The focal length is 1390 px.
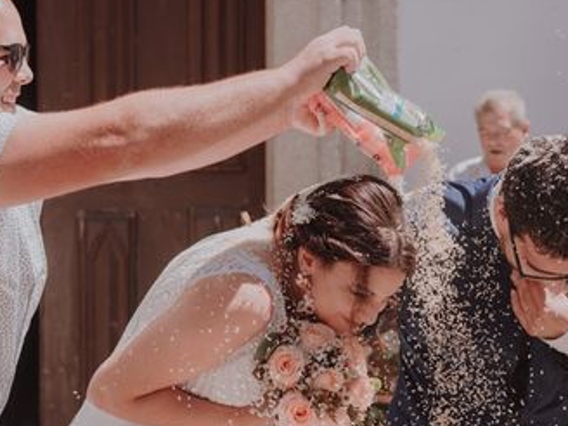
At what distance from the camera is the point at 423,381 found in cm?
312

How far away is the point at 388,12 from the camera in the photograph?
6037 mm

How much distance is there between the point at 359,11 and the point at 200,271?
136 inches

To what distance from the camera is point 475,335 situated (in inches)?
121

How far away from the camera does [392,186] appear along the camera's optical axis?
2920mm

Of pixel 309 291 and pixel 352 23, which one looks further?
pixel 352 23

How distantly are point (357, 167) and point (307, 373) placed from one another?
3.39 m

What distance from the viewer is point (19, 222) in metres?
2.59

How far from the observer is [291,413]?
109 inches

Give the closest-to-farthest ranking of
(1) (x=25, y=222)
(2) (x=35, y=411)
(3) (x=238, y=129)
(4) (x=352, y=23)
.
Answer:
(3) (x=238, y=129) → (1) (x=25, y=222) → (4) (x=352, y=23) → (2) (x=35, y=411)

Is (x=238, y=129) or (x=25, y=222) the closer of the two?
(x=238, y=129)

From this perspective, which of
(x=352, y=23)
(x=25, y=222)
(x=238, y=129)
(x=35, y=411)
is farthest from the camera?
(x=35, y=411)

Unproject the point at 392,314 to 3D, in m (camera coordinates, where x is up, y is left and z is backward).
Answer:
(-0.23, -0.25, -3.21)

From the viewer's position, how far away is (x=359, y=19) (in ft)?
19.9

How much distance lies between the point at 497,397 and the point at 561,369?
15 cm

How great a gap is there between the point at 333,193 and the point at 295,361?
1.14 ft

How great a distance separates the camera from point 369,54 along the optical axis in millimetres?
5984

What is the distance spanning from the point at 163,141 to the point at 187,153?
5 cm

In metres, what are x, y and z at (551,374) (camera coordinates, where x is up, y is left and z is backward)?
(-0.36, -0.59, -3.07)

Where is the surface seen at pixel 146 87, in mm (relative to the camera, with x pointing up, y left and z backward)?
(574, 629, -6404)

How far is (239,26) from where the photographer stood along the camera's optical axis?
6.42m

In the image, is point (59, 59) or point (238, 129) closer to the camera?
point (238, 129)

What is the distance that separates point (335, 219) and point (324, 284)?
0.14m
